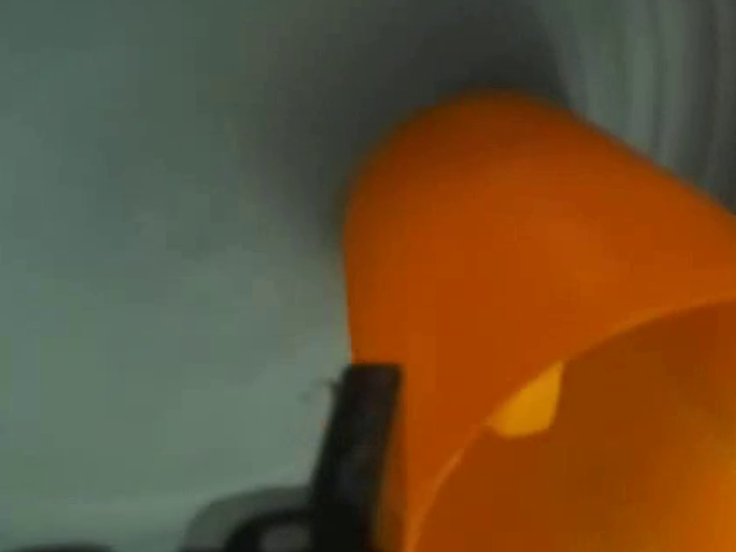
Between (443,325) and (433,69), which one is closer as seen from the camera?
(443,325)

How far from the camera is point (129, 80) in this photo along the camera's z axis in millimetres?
218

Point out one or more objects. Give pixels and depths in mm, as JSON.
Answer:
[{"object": "cup", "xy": [526, 244], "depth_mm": 185}]

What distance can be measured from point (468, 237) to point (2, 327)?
96 mm

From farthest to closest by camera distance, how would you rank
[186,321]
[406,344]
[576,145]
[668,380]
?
1. [186,321]
2. [668,380]
3. [576,145]
4. [406,344]

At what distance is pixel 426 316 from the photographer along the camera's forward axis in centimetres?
18.6

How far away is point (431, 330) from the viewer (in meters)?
0.182

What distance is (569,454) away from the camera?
0.233 m

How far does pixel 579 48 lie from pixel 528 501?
3.21 inches

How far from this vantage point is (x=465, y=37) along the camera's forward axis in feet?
0.741

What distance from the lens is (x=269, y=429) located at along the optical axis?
275 mm

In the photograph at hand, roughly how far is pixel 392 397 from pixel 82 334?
117mm

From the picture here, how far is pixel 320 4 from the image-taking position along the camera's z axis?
8.51 inches

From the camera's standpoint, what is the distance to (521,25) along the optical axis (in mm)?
226

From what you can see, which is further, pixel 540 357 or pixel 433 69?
pixel 433 69

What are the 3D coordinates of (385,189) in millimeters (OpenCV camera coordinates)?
(3, -15, 223)

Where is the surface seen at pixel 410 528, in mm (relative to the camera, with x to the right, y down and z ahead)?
(5, 31, 160)

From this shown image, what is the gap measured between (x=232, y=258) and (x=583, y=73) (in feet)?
0.242
